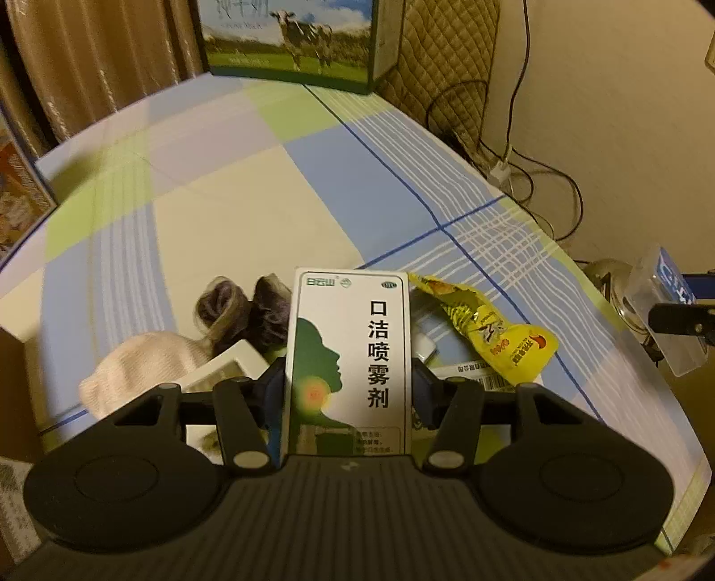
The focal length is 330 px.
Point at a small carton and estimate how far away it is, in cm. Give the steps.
Position in the image: (348, 366)
Opposite edges: (286, 363), (410, 363)
Size in pixels = 410 - 286 = 124 px
Physical size ≈ 5.2 cm
Distance = focal length × physical size / size in pixels = 330 × 5.2 / 124 = 13.8 cm
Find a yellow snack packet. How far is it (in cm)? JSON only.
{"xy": [517, 350], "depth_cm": 18.0}
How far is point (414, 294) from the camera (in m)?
0.232
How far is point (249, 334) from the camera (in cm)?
18.5
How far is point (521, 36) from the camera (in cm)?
52.8
